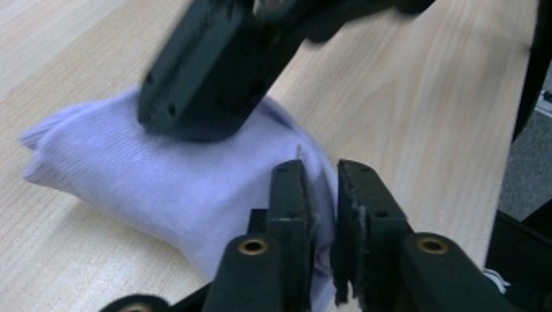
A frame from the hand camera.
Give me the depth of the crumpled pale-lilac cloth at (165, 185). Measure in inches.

Depth: 3.9 inches.

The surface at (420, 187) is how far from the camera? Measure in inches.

Around 5.8 inches.

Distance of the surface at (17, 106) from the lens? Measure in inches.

It's about 5.4 inches away.

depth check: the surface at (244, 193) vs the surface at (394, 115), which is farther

It would be the surface at (394, 115).

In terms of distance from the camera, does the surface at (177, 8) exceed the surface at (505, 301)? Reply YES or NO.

YES

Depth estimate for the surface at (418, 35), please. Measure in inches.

Estimated at 7.6 inches.

